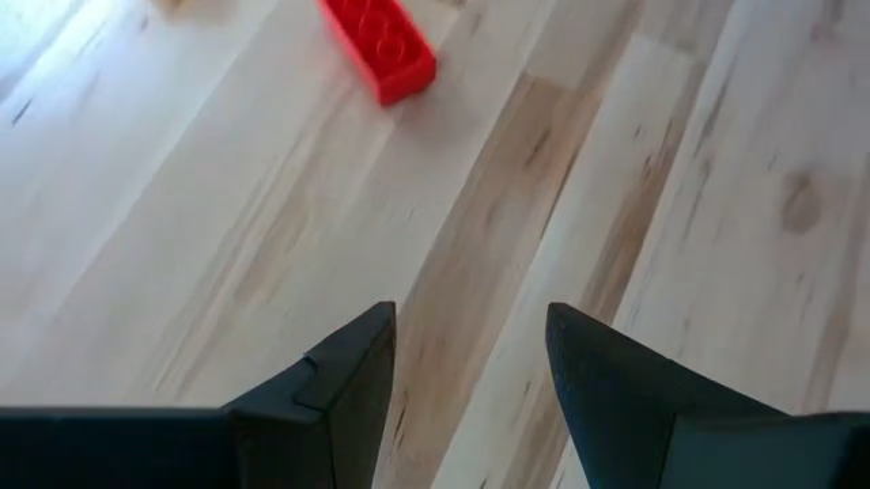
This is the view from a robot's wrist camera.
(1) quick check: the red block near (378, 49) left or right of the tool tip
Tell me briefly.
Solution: Hmm, left.
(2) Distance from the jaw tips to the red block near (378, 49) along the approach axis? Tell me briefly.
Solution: Around 0.127 metres forward.
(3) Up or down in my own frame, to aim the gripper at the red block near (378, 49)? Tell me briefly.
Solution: Shift up.
